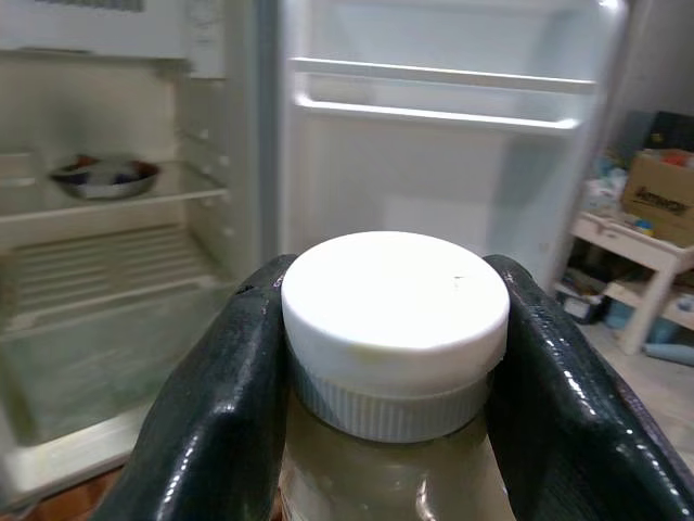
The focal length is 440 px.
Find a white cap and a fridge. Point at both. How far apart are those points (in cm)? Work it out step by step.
White cap: pixel (396, 317), depth ≈ 6.3 cm
Fridge: pixel (299, 124), depth ≈ 51.2 cm
Difference across the image ≈ 17.5 cm
Depth difference = 51.2 − 6.3 = 44.9 cm
Total distance = √(difference across the image² + depth difference²) = √(17.5² + 44.9²) = 48.2 cm
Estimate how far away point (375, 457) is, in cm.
6.9
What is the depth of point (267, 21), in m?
0.53
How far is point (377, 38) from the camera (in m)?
0.51
